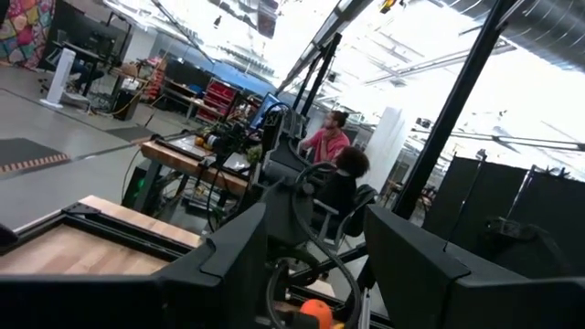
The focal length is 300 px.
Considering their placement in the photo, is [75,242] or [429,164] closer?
[75,242]

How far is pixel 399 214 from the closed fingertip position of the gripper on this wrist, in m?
0.680

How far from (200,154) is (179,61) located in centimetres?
424.7

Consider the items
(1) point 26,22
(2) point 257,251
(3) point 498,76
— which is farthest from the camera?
(1) point 26,22

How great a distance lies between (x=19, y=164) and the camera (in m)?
2.428

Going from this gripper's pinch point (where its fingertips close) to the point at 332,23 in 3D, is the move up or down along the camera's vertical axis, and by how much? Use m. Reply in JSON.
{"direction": "up", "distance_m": 1.361}

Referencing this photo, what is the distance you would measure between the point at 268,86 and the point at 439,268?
550.4 cm

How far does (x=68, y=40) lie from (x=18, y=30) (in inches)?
26.82

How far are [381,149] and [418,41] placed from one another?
1972 mm

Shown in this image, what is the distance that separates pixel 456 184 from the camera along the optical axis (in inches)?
124.04

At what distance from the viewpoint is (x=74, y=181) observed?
2.593 metres

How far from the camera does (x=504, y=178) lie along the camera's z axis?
257.7cm

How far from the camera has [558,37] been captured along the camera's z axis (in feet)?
6.821

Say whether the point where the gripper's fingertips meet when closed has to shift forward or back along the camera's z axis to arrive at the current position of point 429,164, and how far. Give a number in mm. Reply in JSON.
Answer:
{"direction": "forward", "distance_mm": 607}

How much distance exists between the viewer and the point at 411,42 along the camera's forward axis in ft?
12.621

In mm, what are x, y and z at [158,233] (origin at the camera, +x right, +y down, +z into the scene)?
(-346, 170, 751)

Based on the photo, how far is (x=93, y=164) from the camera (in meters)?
3.078

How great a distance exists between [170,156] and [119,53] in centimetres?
438.2

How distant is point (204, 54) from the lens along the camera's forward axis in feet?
17.234

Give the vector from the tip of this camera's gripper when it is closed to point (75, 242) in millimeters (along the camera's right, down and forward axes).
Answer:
(-467, 139, 501)

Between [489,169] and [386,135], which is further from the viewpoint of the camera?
[386,135]

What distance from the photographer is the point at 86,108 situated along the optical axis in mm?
4575

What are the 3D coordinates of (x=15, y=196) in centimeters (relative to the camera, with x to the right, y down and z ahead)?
(-195.6, 21.1, 205.1)

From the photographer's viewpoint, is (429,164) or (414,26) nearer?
(429,164)

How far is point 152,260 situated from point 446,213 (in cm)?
313.5

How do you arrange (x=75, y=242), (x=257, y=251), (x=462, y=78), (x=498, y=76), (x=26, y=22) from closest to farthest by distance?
(x=257, y=251) → (x=75, y=242) → (x=462, y=78) → (x=498, y=76) → (x=26, y=22)

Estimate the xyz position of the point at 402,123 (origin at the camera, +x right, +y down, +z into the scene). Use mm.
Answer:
(1870, -744, 5107)
